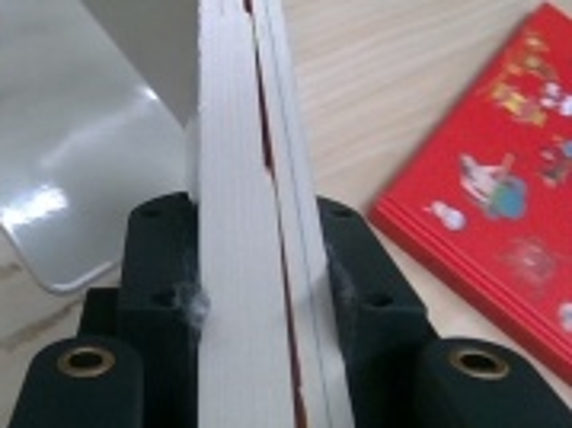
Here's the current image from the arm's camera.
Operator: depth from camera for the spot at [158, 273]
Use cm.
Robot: 8.6 cm.
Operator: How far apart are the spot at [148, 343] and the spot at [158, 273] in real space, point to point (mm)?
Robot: 11 mm.
